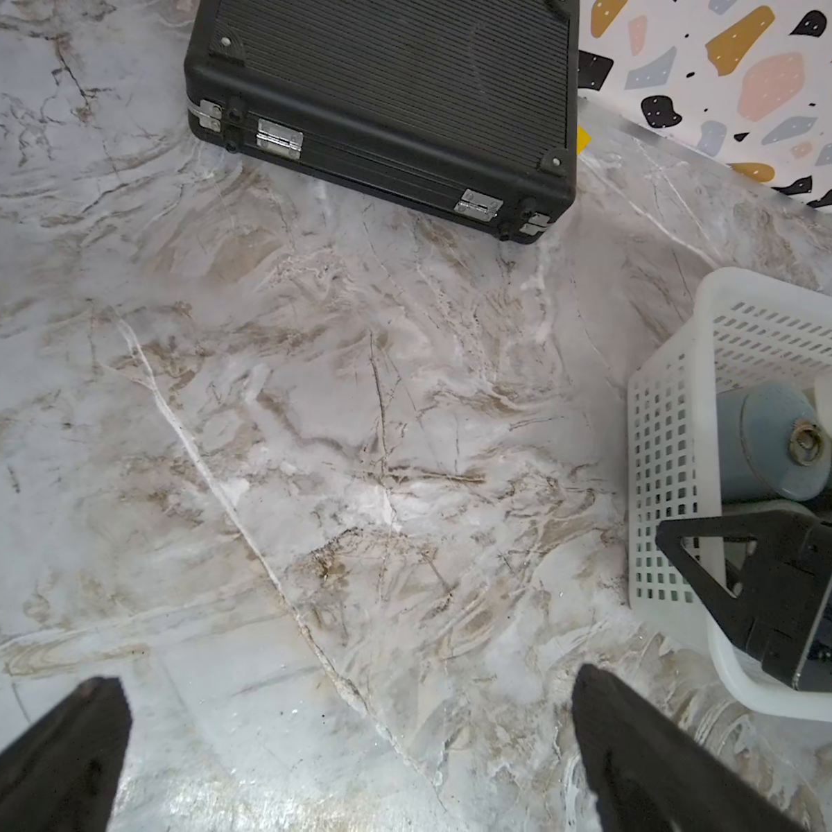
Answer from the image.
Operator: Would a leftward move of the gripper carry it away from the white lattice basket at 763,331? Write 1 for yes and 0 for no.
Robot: 1
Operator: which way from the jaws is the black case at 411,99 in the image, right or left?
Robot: right
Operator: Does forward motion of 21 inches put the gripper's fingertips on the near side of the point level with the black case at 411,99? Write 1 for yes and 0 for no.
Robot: 0
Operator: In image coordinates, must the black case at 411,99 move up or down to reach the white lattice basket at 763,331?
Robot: down
